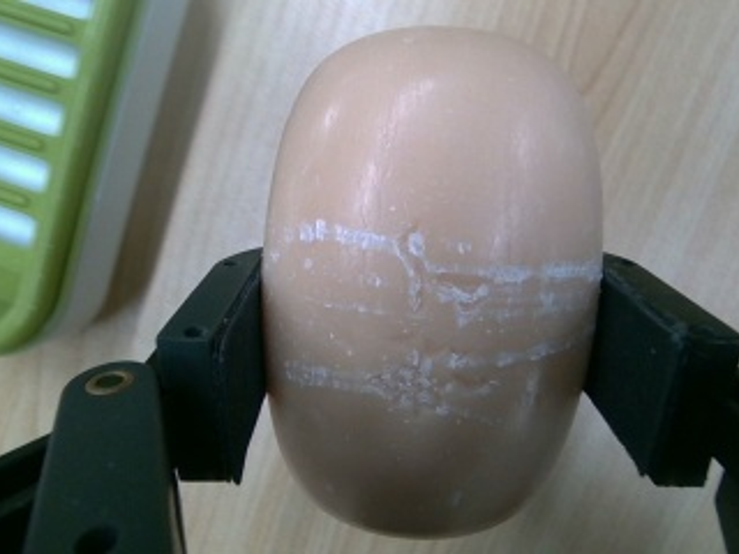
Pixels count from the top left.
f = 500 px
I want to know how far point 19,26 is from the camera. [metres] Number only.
0.15
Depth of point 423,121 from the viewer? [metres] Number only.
0.07
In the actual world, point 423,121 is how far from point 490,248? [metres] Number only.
0.02
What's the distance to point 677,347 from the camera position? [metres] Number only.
0.07
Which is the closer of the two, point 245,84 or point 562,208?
point 562,208
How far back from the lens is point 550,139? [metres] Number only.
0.08
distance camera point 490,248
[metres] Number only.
0.07
